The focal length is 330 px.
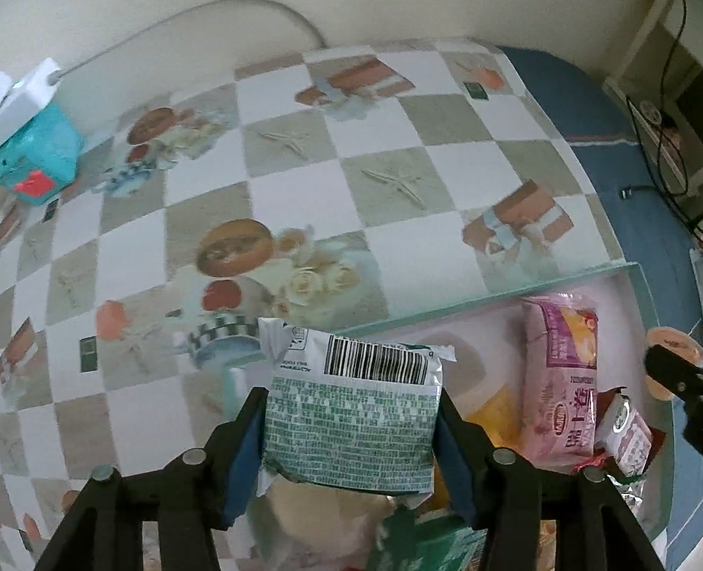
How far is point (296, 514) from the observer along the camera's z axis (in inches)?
4.56

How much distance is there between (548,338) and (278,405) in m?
0.145

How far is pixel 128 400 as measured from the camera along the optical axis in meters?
0.166

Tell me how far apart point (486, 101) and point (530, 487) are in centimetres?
30.6

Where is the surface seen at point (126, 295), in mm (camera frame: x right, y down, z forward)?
(-157, 4, 188)

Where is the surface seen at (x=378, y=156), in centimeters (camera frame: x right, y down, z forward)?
(2.0, -9.5, 22.4)

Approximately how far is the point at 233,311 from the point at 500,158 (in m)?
0.228

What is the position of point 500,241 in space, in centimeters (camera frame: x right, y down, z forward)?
(10.2, -3.1, 20.5)

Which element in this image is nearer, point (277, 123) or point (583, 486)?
point (583, 486)

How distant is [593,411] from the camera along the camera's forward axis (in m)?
0.136

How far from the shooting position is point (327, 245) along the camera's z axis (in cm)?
20.1

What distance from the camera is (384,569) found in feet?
0.304

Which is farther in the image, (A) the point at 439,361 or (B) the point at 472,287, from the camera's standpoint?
(B) the point at 472,287

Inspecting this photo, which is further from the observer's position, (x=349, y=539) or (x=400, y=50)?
(x=400, y=50)

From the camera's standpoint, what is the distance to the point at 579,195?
22.3 centimetres

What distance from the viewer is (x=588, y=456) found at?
0.133 metres

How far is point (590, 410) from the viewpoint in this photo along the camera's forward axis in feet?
0.445

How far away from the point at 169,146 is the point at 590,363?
34.4 centimetres

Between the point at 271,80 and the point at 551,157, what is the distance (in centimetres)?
25.9

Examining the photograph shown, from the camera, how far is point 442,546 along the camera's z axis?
90mm

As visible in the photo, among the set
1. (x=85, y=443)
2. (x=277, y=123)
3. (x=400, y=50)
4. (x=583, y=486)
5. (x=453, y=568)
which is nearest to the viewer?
(x=583, y=486)

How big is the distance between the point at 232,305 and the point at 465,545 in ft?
0.584

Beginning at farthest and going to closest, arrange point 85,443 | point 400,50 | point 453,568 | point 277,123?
point 400,50, point 277,123, point 85,443, point 453,568
